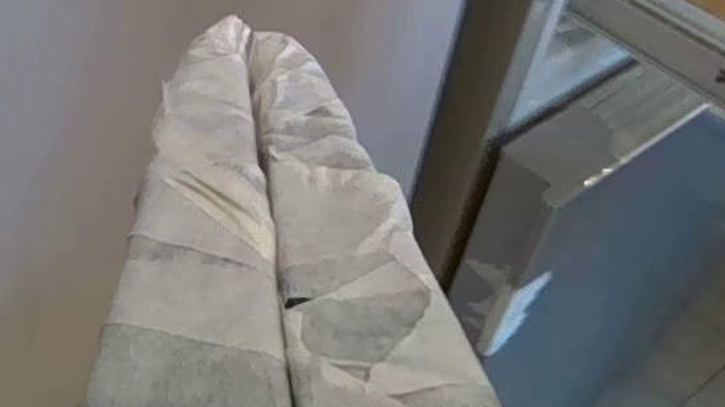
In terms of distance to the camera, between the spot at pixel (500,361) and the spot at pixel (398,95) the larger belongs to the spot at pixel (500,361).
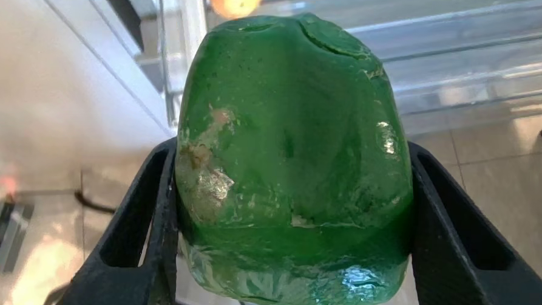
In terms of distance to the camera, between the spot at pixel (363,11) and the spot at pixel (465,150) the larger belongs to the spot at pixel (465,150).
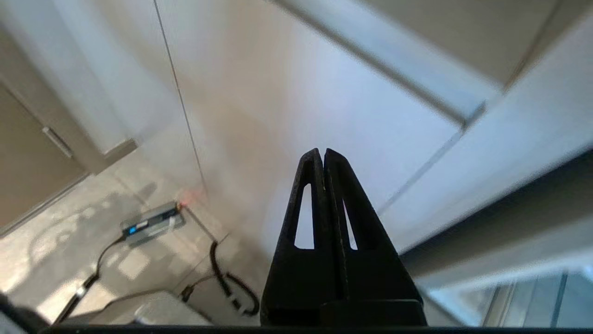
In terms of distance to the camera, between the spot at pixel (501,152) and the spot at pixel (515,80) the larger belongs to the spot at pixel (501,152).
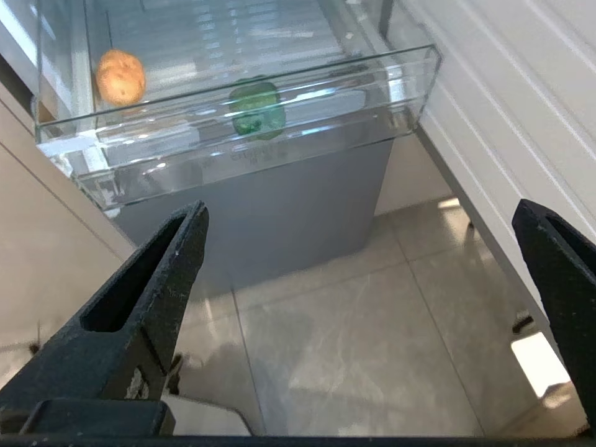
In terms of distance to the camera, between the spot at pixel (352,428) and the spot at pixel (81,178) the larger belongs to the spot at pixel (352,428).
